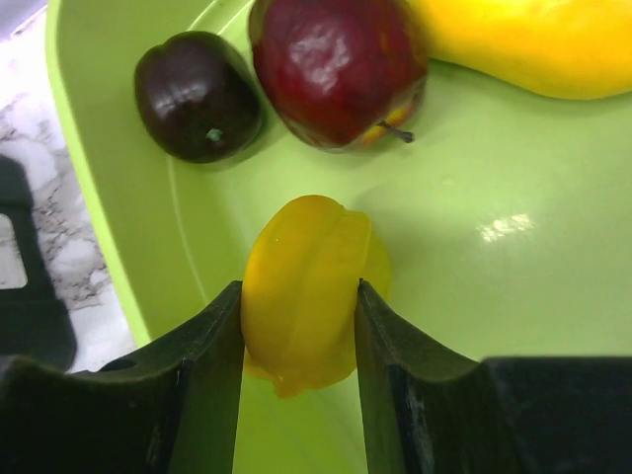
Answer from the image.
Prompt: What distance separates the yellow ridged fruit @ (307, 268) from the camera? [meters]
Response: around 0.133 m

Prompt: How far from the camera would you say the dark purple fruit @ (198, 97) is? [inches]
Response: around 7.2 in

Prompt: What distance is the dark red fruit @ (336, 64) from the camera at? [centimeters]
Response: around 14.7 cm

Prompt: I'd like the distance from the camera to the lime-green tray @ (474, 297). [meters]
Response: around 0.189 m

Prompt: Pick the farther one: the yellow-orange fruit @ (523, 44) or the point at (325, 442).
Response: the point at (325, 442)

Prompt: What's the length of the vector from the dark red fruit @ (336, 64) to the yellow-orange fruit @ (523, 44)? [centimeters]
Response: around 7.4 cm

